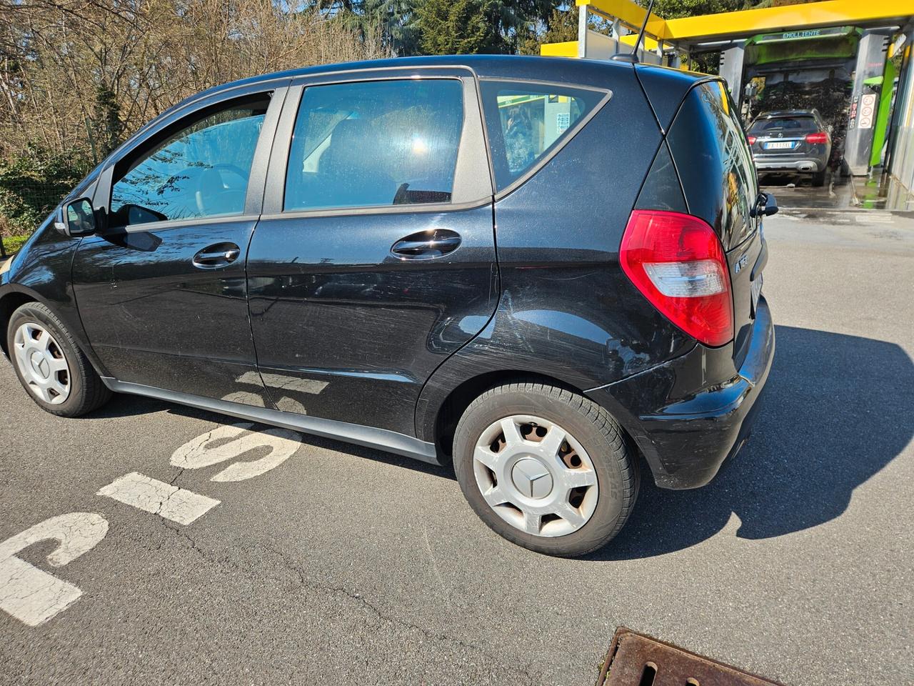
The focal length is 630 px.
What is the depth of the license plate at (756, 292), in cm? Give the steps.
Endpoints: (757, 277), (754, 316)
Physical size ≈ 16.5 cm
Size in the image = √((757 - 754)² + (316 - 277)²) = 39 px
Depth = focal length · physical size / size in the image = 630 · 16.5 / 39 = 266.5 cm
